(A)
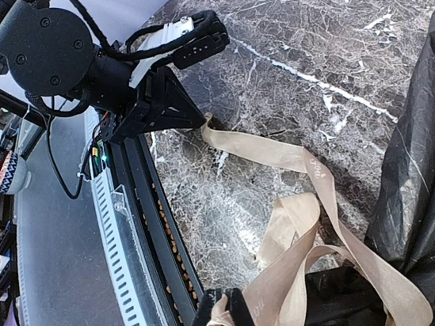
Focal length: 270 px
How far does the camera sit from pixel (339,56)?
That's 0.249 meters.

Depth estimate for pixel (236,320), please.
Around 0.070 meters.

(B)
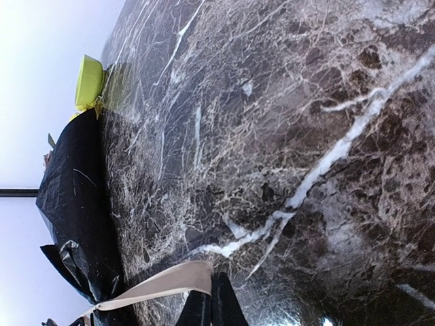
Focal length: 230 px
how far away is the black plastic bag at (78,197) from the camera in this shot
About 0.289 meters.

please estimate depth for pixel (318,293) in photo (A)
Looks like 0.147 meters.

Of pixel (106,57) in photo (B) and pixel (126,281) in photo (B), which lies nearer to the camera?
Pixel (126,281) in photo (B) is closer to the camera.

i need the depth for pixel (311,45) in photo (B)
Roughly 0.088 meters from the viewpoint.

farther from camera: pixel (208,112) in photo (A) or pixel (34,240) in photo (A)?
Pixel (34,240) in photo (A), it's more distant.

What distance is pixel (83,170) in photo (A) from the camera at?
Somewhere near 0.436 meters.

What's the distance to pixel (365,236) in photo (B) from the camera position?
0.070 meters from the camera.

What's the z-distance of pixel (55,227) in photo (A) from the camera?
The depth is 0.441 meters.

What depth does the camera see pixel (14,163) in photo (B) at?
About 0.687 meters.

